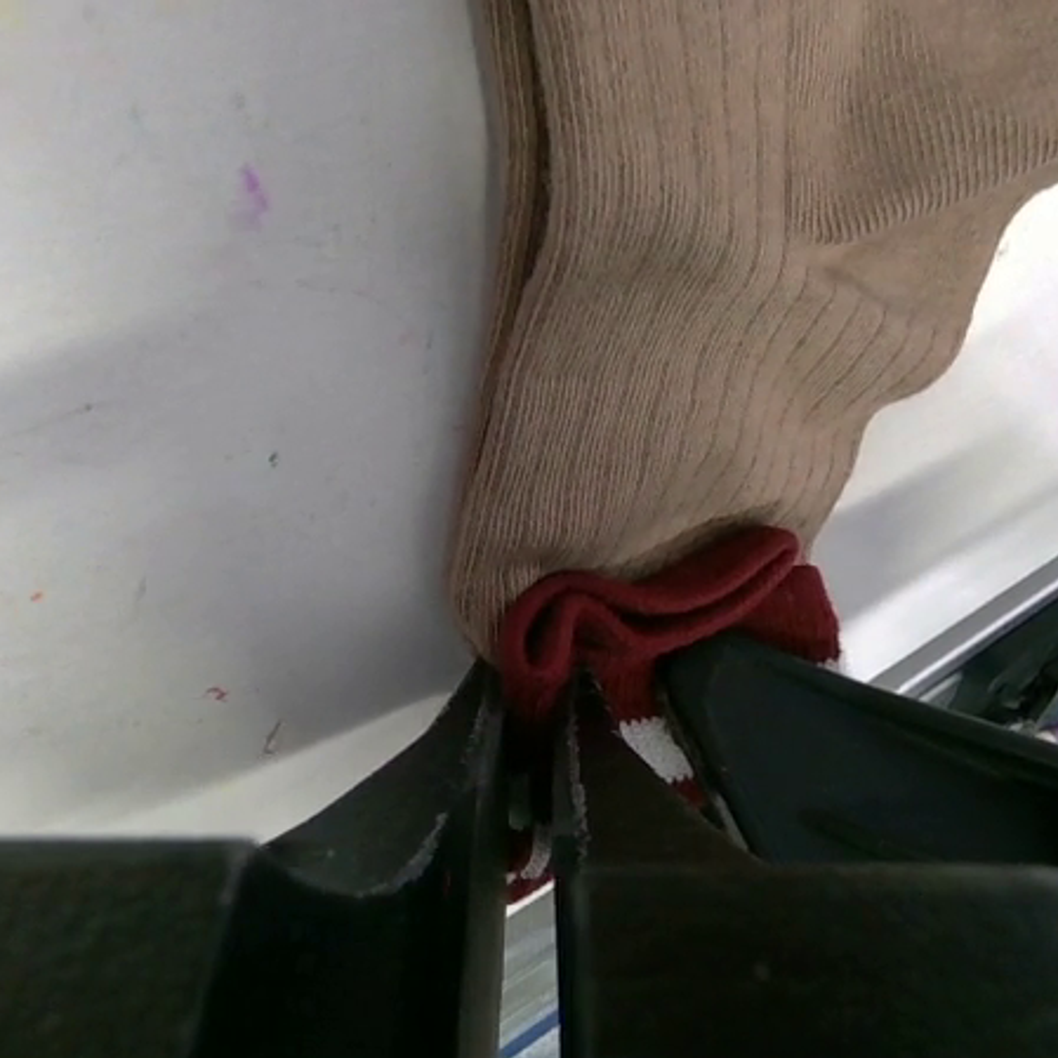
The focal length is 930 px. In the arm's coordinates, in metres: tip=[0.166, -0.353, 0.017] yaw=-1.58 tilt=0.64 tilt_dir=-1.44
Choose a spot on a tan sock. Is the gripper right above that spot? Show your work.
Tan sock: at (785, 182)
Going straight down, the gripper lands at: (513, 650)
Gap right in the picture ~ 0.040 m
Gap up in the picture ~ 0.070 m
Picture right, in the arm's axes = (cos(yaw), sin(yaw)) = (cos(-1.58), sin(-1.58)) = (-0.009, -1.000)
Picture up, in the arm's axes = (-sin(yaw), cos(yaw)) = (1.000, -0.009)
Move = gap right * picture right + gap up * picture up = 0.040 * (-0.009, -1.000) + 0.070 * (1.000, -0.009) = (0.070, -0.041) m
New position = tip + move = (0.166, -0.353) + (0.070, -0.041) = (0.236, -0.394) m
Length of the move = sqrt(0.070**2 + (-0.041)**2) = 0.081 m
Lined up (within 0.02 m)? 0.081 >= 0.02, so no
